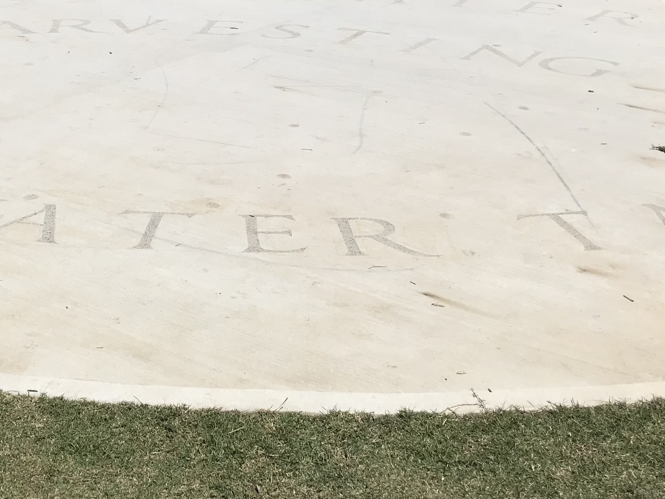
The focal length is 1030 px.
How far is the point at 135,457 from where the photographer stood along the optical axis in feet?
12.9

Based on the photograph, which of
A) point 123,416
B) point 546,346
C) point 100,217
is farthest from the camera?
point 100,217

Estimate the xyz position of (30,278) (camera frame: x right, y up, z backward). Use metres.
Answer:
(-1.59, -0.16, -5.30)

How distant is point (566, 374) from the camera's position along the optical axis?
4.75 m

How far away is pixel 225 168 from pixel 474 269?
6.69 feet

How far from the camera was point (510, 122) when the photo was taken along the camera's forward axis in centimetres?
814

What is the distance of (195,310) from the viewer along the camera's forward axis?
511 centimetres

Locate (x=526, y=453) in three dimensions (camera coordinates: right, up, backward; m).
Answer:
(0.73, -0.77, -4.12)

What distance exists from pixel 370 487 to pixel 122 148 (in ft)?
13.3

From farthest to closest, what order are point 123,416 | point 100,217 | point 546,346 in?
1. point 100,217
2. point 546,346
3. point 123,416

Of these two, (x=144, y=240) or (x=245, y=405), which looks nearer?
(x=245, y=405)

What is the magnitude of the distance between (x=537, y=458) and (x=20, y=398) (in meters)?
2.09

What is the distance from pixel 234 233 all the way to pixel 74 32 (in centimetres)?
549

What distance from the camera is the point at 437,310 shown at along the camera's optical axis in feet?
17.2

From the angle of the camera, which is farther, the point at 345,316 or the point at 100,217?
the point at 100,217

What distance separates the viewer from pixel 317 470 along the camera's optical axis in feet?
12.9

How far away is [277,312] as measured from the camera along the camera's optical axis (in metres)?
5.14

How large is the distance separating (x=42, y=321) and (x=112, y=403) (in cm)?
85

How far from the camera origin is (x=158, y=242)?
5.79 m

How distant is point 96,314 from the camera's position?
4998mm

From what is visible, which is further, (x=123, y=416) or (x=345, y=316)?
(x=345, y=316)

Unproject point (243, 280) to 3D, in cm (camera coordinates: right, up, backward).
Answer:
(-47, -16, -544)

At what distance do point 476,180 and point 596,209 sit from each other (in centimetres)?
79
